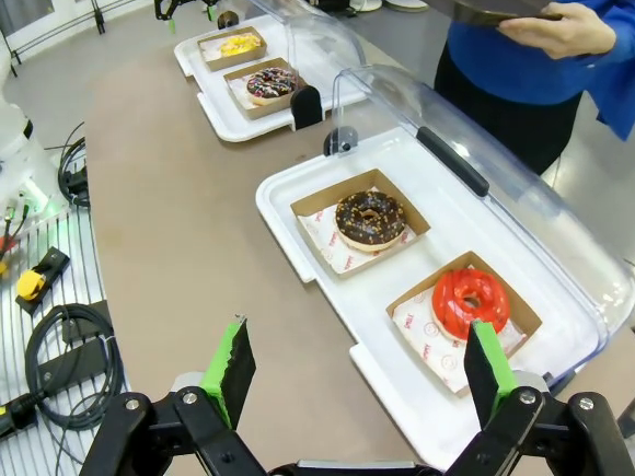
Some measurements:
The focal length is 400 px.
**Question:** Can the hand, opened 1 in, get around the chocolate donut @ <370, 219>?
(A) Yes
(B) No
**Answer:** B

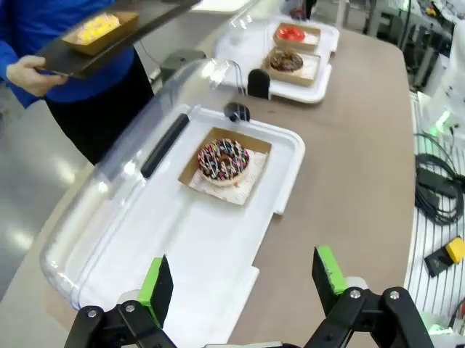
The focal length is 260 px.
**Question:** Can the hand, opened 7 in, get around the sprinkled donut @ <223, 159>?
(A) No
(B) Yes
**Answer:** B

